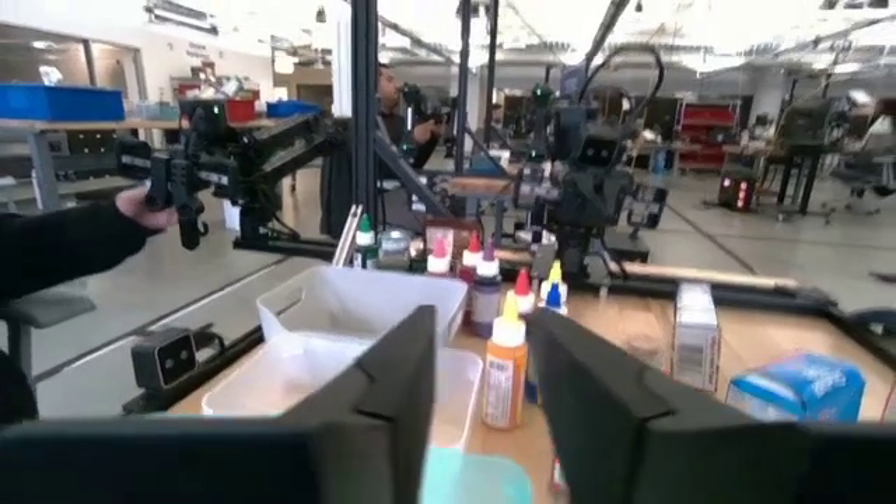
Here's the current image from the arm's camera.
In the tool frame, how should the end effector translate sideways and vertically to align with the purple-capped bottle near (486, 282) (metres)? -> It's 0.036 m right and 0.172 m down in the gripper's frame.
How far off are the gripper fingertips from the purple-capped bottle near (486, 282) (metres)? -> About 0.435 m from the purple-capped bottle near (486, 282).
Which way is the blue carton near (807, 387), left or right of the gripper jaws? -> Right!
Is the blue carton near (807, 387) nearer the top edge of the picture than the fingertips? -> No.
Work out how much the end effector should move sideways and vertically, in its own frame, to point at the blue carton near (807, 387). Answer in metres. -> In the gripper's frame, pointing the fingers straight at the blue carton near (807, 387) calls for a shift of 0.180 m right and 0.096 m down.
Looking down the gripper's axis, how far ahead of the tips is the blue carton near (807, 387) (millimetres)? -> Around 102 mm forward.
